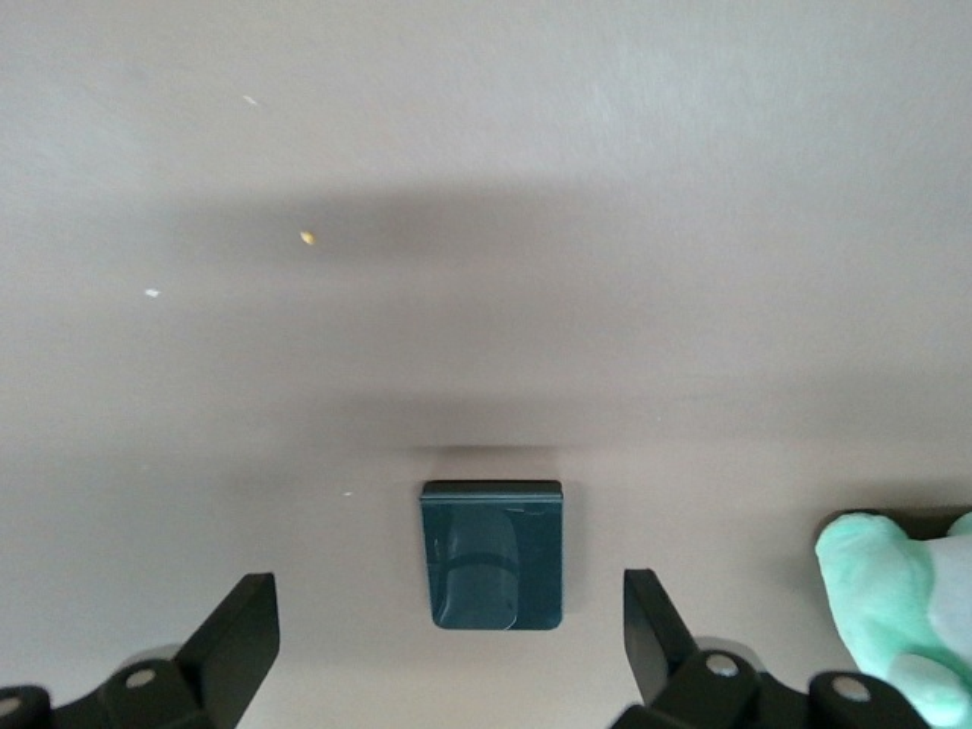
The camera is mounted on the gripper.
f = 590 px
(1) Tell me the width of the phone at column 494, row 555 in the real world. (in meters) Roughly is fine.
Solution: About 0.07 meters, judging by the image.
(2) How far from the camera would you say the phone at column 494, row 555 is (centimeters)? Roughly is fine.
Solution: The phone at column 494, row 555 sits about 29 centimeters away.
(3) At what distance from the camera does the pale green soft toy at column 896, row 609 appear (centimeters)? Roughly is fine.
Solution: Around 24 centimeters.
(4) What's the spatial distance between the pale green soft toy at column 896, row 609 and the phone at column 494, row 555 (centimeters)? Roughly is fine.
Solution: Approximately 17 centimeters.
